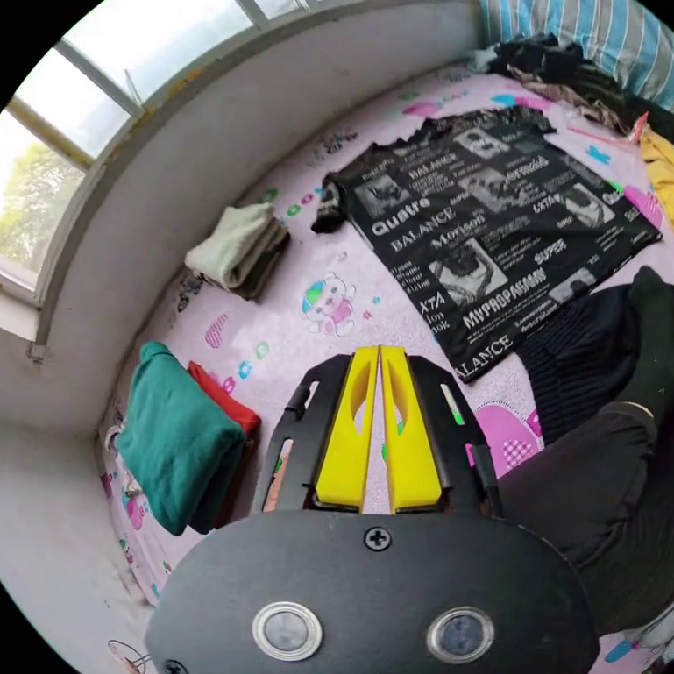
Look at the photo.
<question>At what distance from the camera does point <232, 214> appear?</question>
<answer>0.609m</answer>
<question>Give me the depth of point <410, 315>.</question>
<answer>0.420m</answer>
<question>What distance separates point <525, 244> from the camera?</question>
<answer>0.360m</answer>
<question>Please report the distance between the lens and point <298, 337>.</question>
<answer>0.512m</answer>
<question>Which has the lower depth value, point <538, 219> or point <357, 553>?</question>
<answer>point <357, 553></answer>
